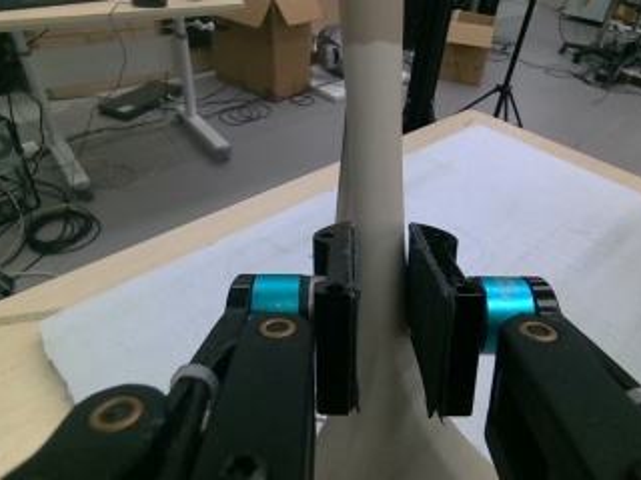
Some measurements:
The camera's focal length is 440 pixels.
Is pixel 613,157 further away from the camera than pixel 77,65?
Answer:
Yep.
If I'm looking through this camera, how far away is pixel 189,449 (m)? Leave out the unit.
Answer:
0.05
whats closer to the camera pixel 139,199 or pixel 223,95
Answer:
pixel 139,199
Can you estimate how far pixel 613,157 is from pixel 189,449 (m)? Leave out the unit.
Answer:
2.67
depth of pixel 259,113
[m] Leave out the unit.
Answer:
2.31
please estimate depth for pixel 385,443
[m] Leave out the unit.
Answer:
0.11
